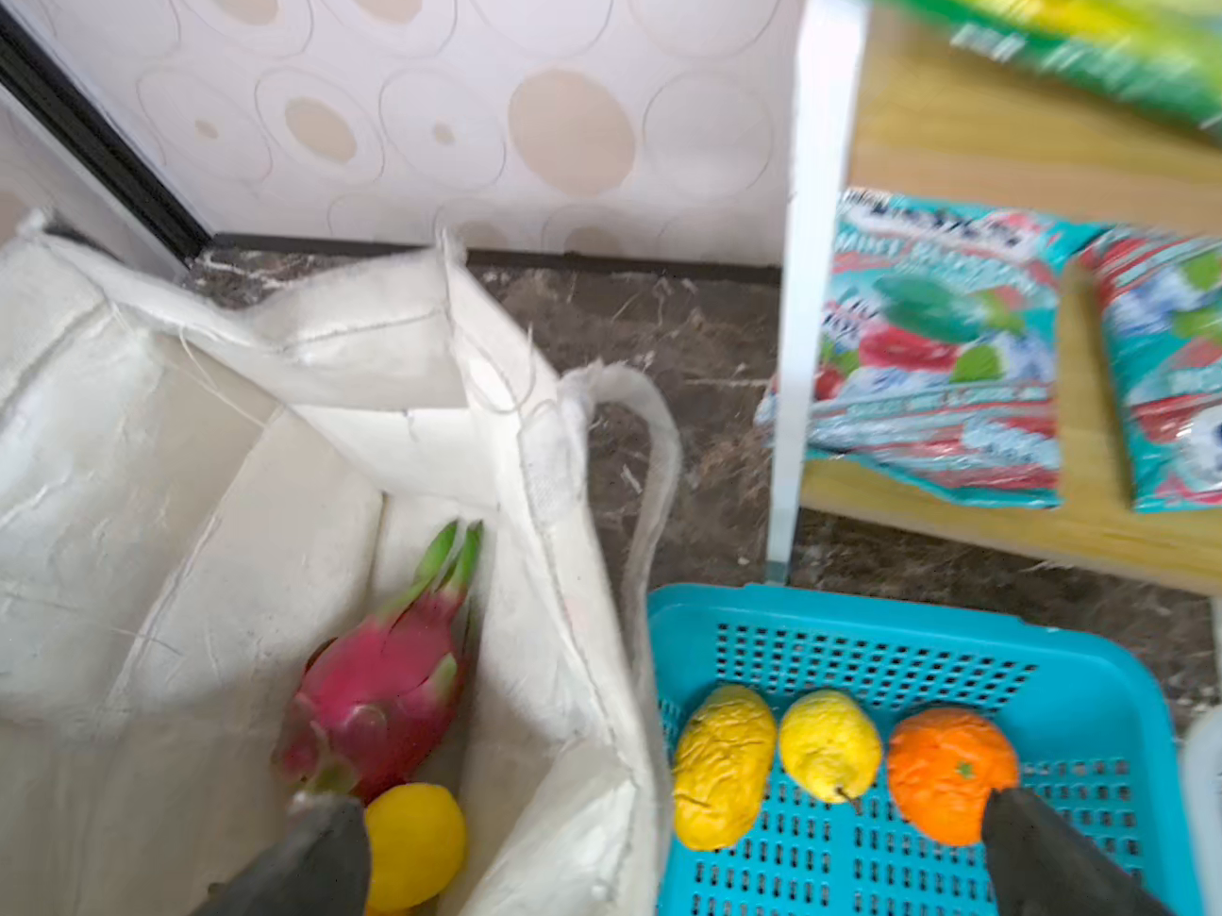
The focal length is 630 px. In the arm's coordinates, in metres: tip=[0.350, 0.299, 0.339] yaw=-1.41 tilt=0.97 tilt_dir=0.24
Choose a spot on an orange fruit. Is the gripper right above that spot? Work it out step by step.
Orange fruit: pixel (947, 774)
Where the gripper would land: (729, 831)
Error right in the picture ≈ 0.116 m
Error up in the picture ≈ 0.024 m
Picture right, in the arm's axes = (cos(yaw), sin(yaw)) = (cos(-1.41), sin(-1.41)) = (0.160, -0.987)
Picture up, in the arm's axes = (-sin(yaw), cos(yaw)) = (0.987, 0.160)
Move = error right × picture right + error up × picture up = 0.116 × (0.160, -0.987) + 0.024 × (0.987, 0.160) = (0.042, -0.111) m
Goal = tip + move = (0.350, 0.299) + (0.042, -0.111) = (0.392, 0.188) m
Distance to move = √(0.042² + (-0.111)²) = 0.119 m
Lined up (within 0.02 m)? 0.119 ≥ 0.02, so no
